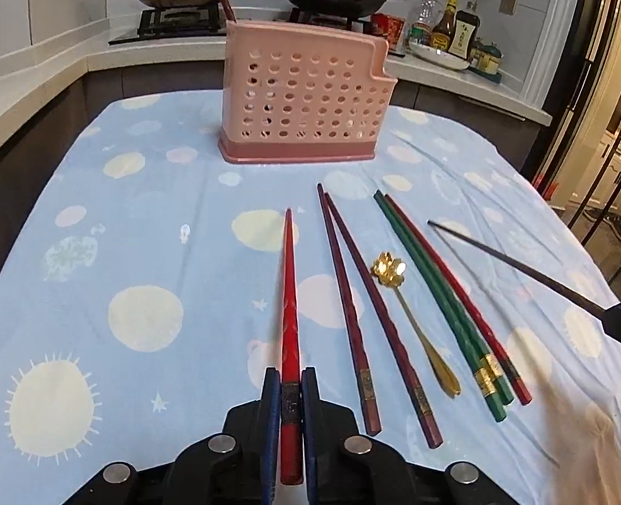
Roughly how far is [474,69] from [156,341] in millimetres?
1327

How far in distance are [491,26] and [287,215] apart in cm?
139.3

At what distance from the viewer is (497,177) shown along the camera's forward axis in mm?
473

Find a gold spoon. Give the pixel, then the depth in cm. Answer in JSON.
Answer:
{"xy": [412, 316], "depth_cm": 23.5}

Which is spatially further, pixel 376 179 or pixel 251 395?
pixel 376 179

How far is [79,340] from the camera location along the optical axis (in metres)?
0.17

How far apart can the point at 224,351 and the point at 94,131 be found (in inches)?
14.63

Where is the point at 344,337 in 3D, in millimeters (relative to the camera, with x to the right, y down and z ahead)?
(22, 53, 213)

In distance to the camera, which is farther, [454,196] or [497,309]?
[454,196]

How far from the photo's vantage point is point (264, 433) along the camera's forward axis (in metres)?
0.07

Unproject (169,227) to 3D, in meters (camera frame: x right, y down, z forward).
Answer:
(-0.111, -0.021, 0.257)

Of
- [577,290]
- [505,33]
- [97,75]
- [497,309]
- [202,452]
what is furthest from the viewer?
[505,33]

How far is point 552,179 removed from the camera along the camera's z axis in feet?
3.14

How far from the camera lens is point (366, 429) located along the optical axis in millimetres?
169

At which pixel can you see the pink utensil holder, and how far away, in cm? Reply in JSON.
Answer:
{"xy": [303, 97], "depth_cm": 31.8}

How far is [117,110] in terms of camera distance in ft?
1.39

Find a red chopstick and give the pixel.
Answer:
[289, 294]

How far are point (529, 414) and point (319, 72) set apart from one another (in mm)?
341

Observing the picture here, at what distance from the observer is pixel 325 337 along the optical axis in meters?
0.21

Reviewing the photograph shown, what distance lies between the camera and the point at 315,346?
204mm
